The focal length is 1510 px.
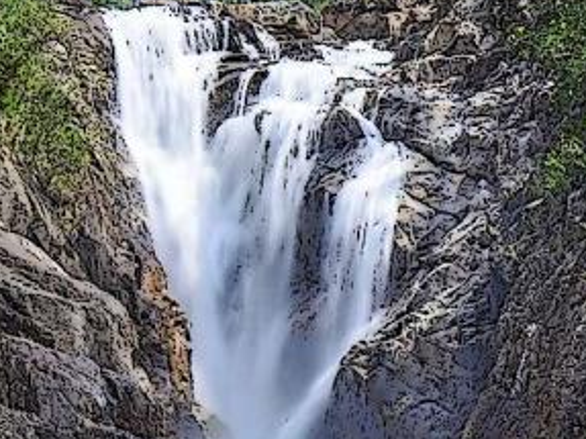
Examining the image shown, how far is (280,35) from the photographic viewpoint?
55548mm

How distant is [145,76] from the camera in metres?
50.4

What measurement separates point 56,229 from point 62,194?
9.01 ft

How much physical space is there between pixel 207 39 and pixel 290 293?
1306 cm

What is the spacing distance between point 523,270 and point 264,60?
1736 cm

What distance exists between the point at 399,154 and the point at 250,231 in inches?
195

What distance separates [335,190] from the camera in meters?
43.6

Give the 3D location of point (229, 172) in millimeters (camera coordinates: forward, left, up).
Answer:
(46317, 1877, 1427)

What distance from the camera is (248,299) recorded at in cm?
4379

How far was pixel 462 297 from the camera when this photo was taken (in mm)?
38738

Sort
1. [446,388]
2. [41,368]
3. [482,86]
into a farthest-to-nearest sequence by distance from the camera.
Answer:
[482,86]
[446,388]
[41,368]

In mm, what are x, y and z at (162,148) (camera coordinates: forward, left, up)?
(48146, 4028, 2244)

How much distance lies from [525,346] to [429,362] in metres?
5.55

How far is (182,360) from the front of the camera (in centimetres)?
3985

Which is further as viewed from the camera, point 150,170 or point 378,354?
point 150,170

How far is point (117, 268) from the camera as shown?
38.7 metres

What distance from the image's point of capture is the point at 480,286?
3876cm

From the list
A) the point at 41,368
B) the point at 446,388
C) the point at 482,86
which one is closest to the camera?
the point at 41,368

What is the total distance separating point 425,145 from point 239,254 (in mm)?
6264

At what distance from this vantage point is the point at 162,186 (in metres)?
46.8

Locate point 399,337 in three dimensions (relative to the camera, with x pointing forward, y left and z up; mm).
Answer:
(38677, -2715, -3032)

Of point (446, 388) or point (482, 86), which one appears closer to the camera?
point (446, 388)

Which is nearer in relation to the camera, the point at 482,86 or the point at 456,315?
the point at 456,315
